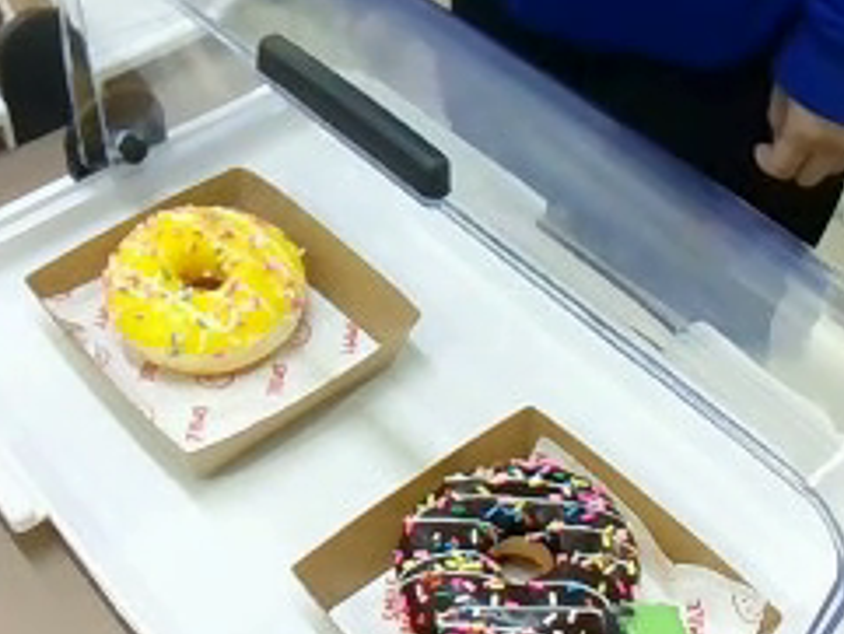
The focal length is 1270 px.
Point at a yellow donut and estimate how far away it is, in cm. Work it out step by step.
Position in the image: (204, 281)
Endpoints: (106, 290), (306, 290)
Apparent size = 306 - 106 = 200 px
Physical size ≈ 9.2 cm
Depth = focal length * physical size / apparent size = 1270 * 9.2 / 200 = 58.4 cm
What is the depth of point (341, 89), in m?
0.418
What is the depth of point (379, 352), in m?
0.561
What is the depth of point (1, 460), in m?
0.525
